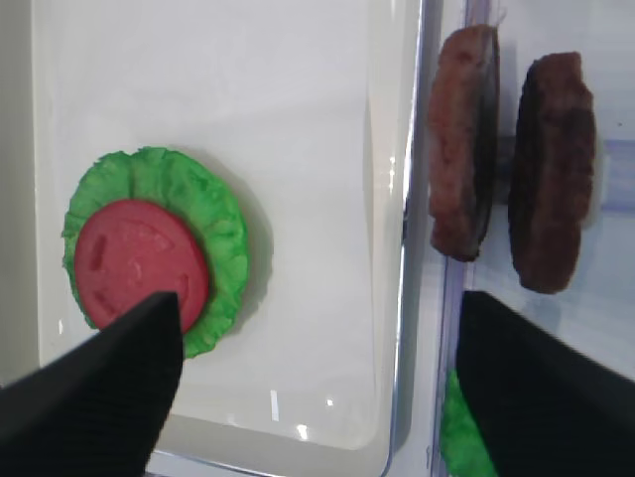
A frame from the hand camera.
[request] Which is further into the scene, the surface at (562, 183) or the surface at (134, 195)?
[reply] surface at (134, 195)
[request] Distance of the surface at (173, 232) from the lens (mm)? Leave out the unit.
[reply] 260
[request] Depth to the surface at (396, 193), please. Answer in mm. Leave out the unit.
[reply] 257
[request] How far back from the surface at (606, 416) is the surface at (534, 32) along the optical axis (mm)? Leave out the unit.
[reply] 166
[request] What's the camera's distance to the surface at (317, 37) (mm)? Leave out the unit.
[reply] 257
